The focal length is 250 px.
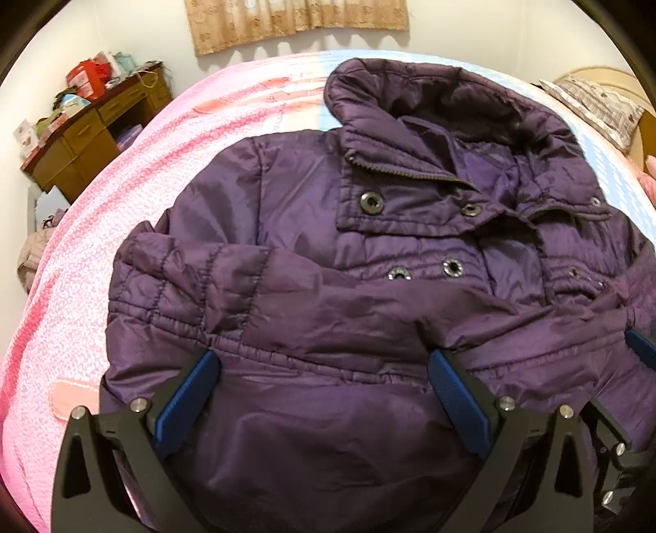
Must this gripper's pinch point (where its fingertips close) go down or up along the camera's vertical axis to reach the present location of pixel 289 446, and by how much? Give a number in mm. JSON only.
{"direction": "down", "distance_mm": 26}

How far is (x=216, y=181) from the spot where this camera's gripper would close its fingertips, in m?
0.117

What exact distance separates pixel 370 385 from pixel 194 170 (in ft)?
0.753

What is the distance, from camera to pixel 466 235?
0.119m

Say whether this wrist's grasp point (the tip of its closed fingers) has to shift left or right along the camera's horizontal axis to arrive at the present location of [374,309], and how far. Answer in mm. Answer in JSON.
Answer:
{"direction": "right", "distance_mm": 21}

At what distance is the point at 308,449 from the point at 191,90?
2.570ft

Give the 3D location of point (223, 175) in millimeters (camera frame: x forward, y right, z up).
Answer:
(142, -62, 67)

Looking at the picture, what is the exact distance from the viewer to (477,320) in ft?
0.314

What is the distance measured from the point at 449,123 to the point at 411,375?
0.761 feet

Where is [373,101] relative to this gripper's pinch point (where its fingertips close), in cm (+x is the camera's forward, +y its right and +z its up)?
(1.1, 3.9, 16.3)

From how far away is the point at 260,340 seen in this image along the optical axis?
9.7 cm

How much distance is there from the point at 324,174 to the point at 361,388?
0.114 metres

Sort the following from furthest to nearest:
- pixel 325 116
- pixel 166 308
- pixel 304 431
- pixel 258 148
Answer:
1. pixel 325 116
2. pixel 258 148
3. pixel 166 308
4. pixel 304 431

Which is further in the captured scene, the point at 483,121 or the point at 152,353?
the point at 483,121

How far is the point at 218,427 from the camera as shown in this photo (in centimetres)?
8.1

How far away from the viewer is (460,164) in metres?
0.141

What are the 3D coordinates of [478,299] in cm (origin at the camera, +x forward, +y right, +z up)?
(9.7, 7.2, -0.9)

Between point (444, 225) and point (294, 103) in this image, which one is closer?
point (444, 225)

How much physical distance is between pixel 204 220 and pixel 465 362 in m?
0.148

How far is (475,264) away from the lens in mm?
111

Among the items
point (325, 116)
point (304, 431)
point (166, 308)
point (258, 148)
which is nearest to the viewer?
point (304, 431)

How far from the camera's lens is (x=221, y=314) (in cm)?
9.8

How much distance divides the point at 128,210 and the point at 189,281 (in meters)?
0.167

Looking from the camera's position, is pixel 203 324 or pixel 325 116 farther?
pixel 325 116

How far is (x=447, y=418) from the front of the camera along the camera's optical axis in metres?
0.081

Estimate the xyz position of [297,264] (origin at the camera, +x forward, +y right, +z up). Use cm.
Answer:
(10.3, -0.9, 0.7)

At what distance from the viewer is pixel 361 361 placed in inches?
3.73
